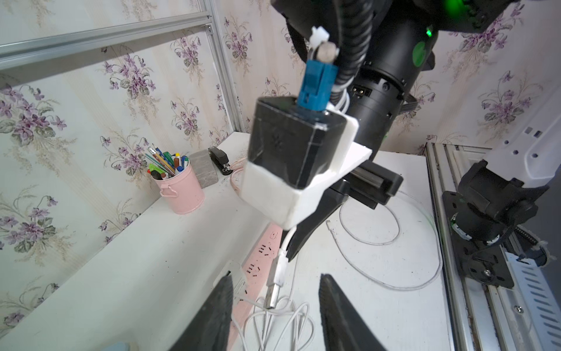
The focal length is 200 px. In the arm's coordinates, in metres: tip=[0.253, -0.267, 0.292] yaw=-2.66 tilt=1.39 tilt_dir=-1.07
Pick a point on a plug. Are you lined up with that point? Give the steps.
Plug: pixel (274, 285)
Where the gripper would land, going straight down: below the image
Gap right in the image: about -0.007 m
Gap up in the image: about 0.015 m
Image right, in the arm's axes = (cos(yaw), sin(yaw)) = (cos(-2.66), sin(-2.66)) = (-0.886, -0.463)
Image up, in the arm's axes = (-sin(yaw), cos(yaw)) = (0.463, -0.886)
Move = gap right * image right + gap up * image up = -0.007 * (-0.886, -0.463) + 0.015 * (0.463, -0.886) = (0.013, -0.010) m
Target = tip + move = (0.253, -0.267) + (0.013, -0.010) = (0.266, -0.277) m
Distance to move = sqrt(0.013^2 + (-0.010)^2) = 0.016 m
Lined up (within 0.02 m)? 0.016 < 0.02, so yes
